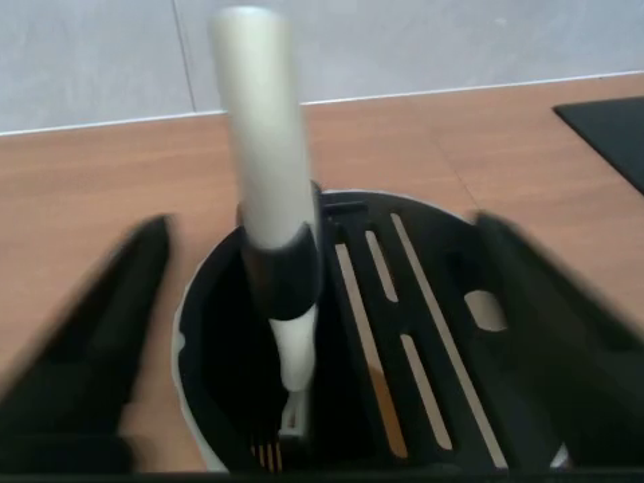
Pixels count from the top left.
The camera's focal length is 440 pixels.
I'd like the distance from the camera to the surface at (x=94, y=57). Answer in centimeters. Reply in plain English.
Depth: 54.1 cm.
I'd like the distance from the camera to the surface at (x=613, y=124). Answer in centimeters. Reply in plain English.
Depth: 65.1 cm.
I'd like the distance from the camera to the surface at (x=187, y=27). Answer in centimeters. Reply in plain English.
Depth: 54.5 cm.
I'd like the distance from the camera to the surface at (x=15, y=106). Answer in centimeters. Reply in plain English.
Depth: 54.9 cm.
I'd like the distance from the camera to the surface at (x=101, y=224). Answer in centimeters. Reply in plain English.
Depth: 44.6 cm.
